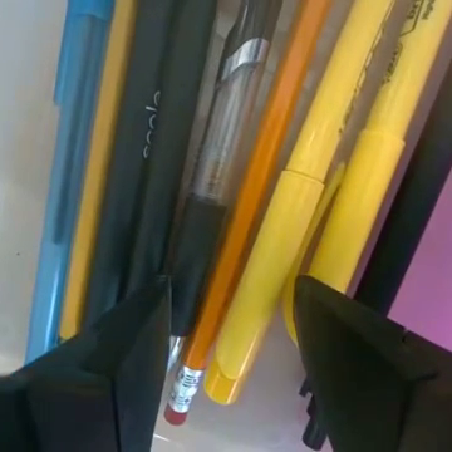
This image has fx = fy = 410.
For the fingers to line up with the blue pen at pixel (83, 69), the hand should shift 4.0 cm to the left.
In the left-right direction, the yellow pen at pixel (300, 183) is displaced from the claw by 1.4 cm to the right.
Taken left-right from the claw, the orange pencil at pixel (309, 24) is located 1.7 cm to the right.
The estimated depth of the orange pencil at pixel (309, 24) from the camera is 9.8 cm.
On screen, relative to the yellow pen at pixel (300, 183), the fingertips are lower.
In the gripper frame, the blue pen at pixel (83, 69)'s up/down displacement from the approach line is 5.7 cm up.
